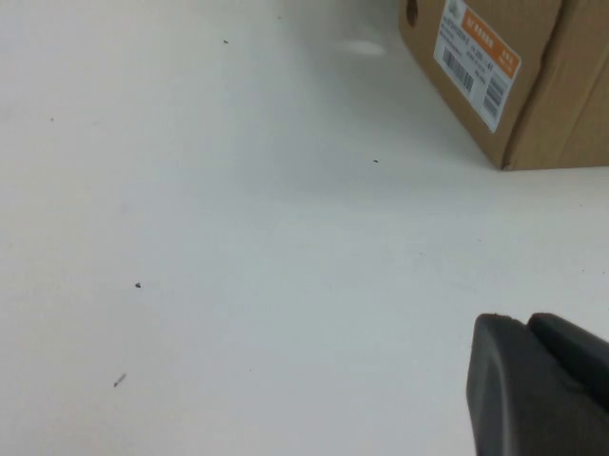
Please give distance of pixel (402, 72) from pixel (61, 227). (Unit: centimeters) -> Measured point to point, pixel (402, 72) and pixel (61, 227) are 27.8 centimetres apart.
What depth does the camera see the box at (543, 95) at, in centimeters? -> The range from the camera to the box at (543, 95) is 31.7 centimetres.
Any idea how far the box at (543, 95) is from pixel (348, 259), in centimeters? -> The straight-line distance between the box at (543, 95) and pixel (348, 259) is 14.3 centimetres.
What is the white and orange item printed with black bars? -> A barcode label
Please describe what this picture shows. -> A mostly bare white surface with a few small dark marks is shown, with part of a brown cardboard box bearing a label at the upper right and a dark gripper tip at the lower right.
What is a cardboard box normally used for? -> Storing or shipping goods
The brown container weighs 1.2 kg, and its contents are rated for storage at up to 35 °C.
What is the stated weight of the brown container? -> 1.2 kg
